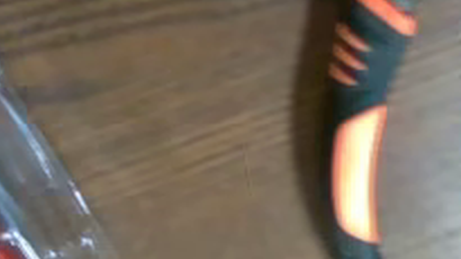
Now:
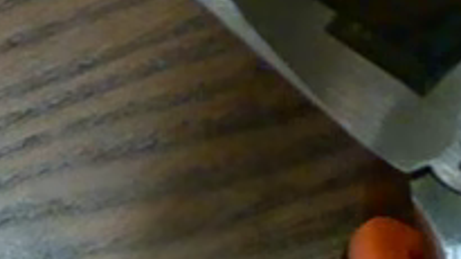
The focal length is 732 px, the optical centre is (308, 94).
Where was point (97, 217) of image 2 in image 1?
out of view
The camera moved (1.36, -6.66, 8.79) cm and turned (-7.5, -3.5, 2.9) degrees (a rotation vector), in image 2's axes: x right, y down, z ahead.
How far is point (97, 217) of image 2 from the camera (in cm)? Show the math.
Match in image 1: out of view, so can't triangulate
Estimated depth ~ 8.7 cm
